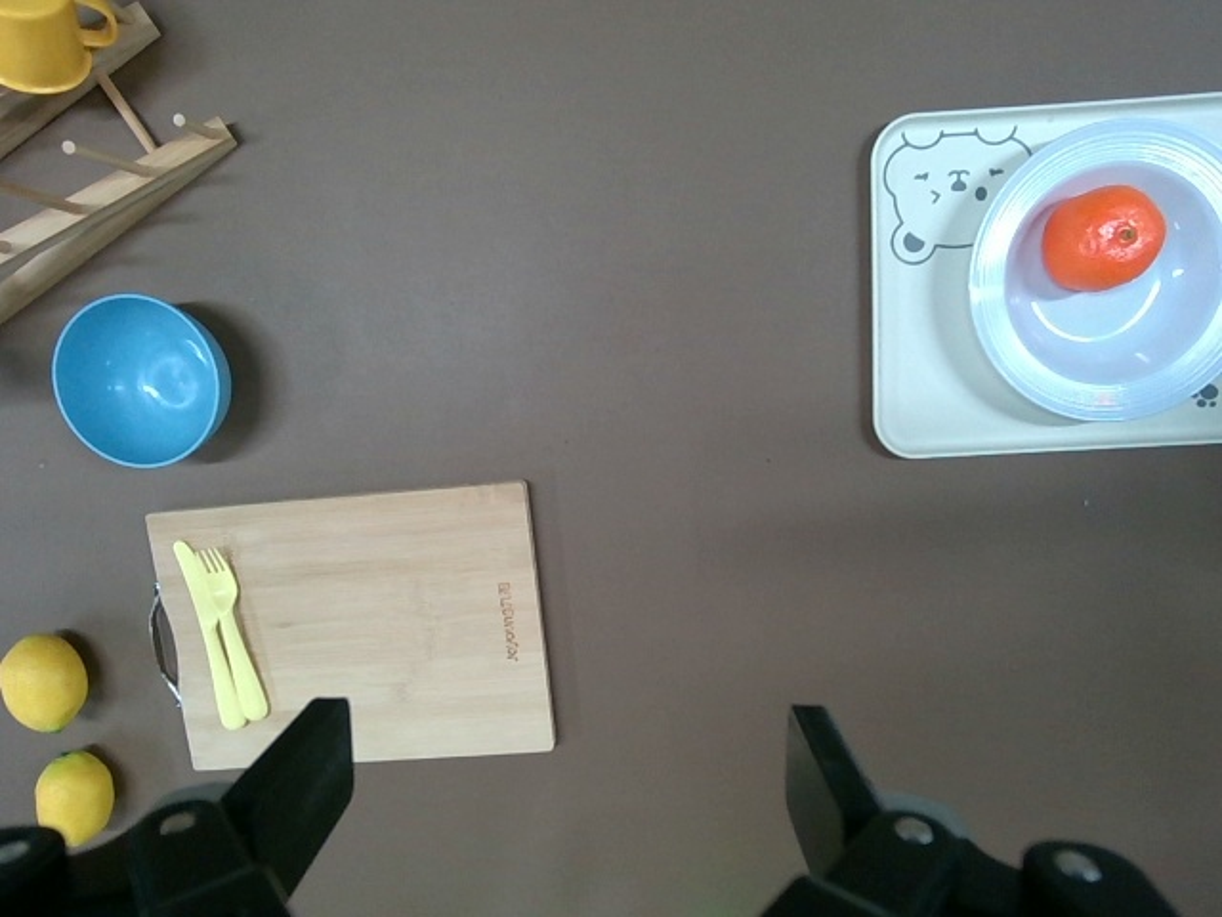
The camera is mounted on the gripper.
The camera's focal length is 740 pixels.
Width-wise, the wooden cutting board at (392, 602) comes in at 32.2 cm.
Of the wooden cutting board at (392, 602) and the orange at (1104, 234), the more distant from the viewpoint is the wooden cutting board.
